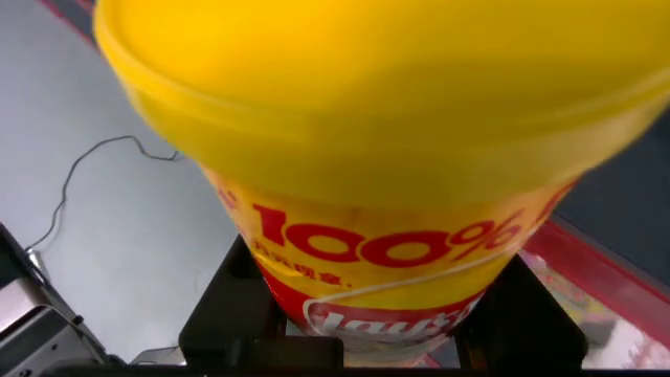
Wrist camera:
Taking depth into account, pixel (113, 85) and pixel (66, 292) are 3.1 feet apart.
From the camera's viewpoint, the closer of pixel (113, 85) and pixel (66, 292) is pixel (66, 292).
Checking pixel (562, 242) against pixel (107, 221), the farther from the camera turns out to be pixel (107, 221).
In camera coordinates, pixel (166, 175) has a depth of 4.5 feet.
Pixel (153, 195) has a depth from the camera of 4.5 feet.
Going straight from pixel (108, 266) to pixel (562, 242) covers 4.7 feet.
The distance separating pixel (166, 175) and pixel (153, 195) is roughly 0.3 feet.
The distance from the camera to pixel (108, 266) comes out to 4.2 feet.
